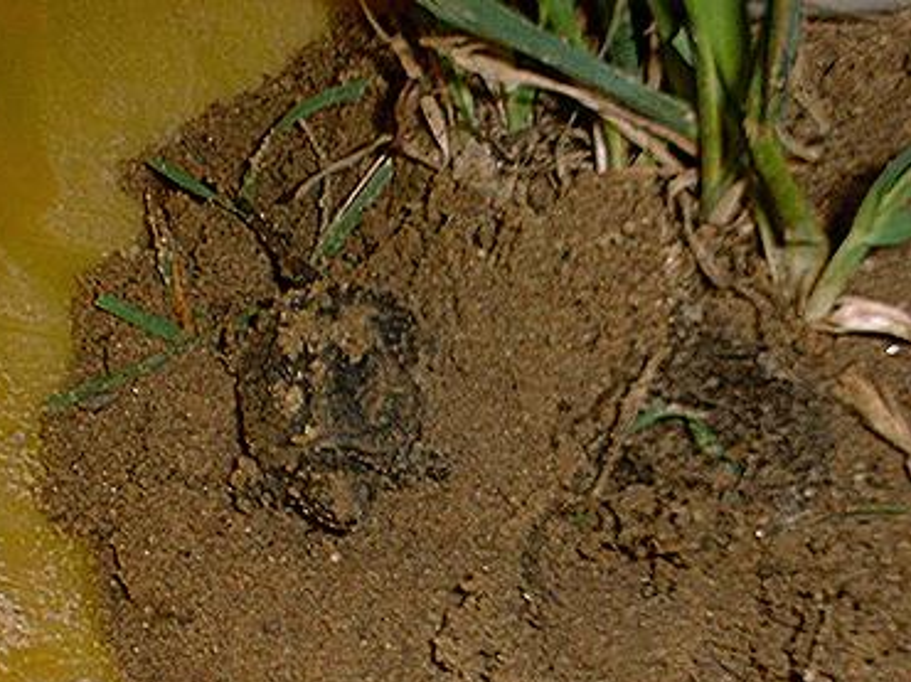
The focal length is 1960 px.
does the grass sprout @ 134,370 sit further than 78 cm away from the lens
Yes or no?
No.
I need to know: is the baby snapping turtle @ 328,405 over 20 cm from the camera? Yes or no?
Yes.
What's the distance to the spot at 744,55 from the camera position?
29.0 cm.
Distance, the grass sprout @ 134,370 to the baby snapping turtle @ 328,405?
4.6 cm.
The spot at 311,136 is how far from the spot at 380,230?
2.8 cm.
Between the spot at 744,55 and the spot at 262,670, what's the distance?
13.3 cm.
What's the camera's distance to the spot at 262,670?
34.2 cm.
